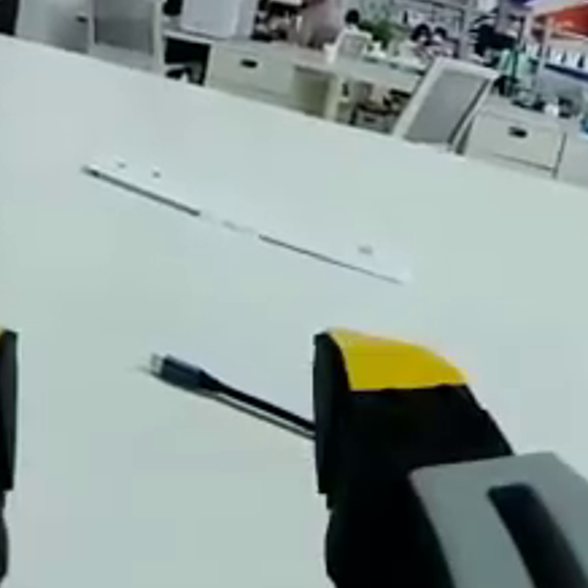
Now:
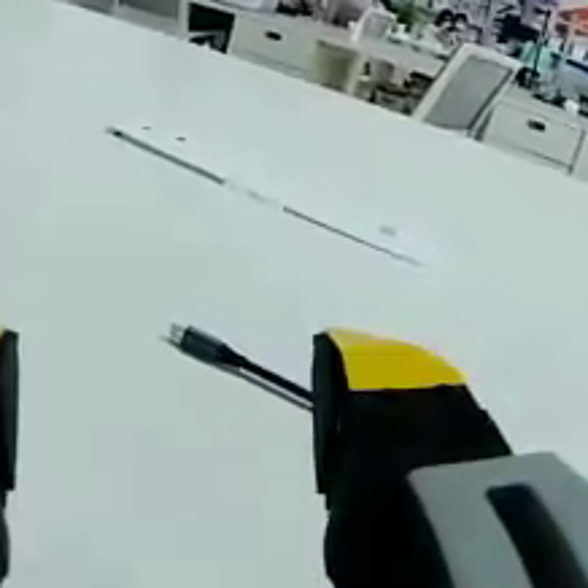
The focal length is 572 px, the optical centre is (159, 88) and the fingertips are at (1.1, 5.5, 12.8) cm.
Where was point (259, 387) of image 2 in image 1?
[240, 411]
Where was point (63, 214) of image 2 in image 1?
[41, 252]
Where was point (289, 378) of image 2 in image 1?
[270, 401]
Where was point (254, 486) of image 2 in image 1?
[242, 508]
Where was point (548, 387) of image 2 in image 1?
[543, 393]
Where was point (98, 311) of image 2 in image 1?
[79, 344]
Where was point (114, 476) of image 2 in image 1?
[101, 500]
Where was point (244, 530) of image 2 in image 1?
[232, 549]
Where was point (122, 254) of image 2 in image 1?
[101, 289]
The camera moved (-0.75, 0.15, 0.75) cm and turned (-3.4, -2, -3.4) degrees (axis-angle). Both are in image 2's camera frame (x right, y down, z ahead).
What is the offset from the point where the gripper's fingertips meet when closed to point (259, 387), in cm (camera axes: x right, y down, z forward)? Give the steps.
Match in image 1: (240, 411)
Lens distortion: too large to triangulate
Depth ≈ 22.6 cm
Right of the camera ≈ 4.4 cm
Down from the camera ≈ 13.3 cm
Offset = (right, down, depth) - fingertips = (4.4, 13.3, 22.6) - (1.1, 5.5, 12.8) = (3.3, 7.8, 9.8) cm
If I closed now, would that point be between the fingertips? no
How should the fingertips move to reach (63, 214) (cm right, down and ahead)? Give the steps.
Match in image 1: (41, 252)
Lens distortion: small
Corrected for the turn = (41, 252) rotated by (3.4, 2, 3.4) degrees = (55, 208)
Disparity in x = 55 - 63 = -8 px, too small to triangulate
Depth ≈ 34.5 cm
Right of the camera ≈ -6.0 cm
Down from the camera ≈ 7.8 cm
Offset = (right, down, depth) - fingertips = (-6.0, 7.8, 34.5) - (1.1, 5.5, 12.8) = (-7.1, 2.3, 21.7) cm
If I closed now, would that point be between the fingertips? no
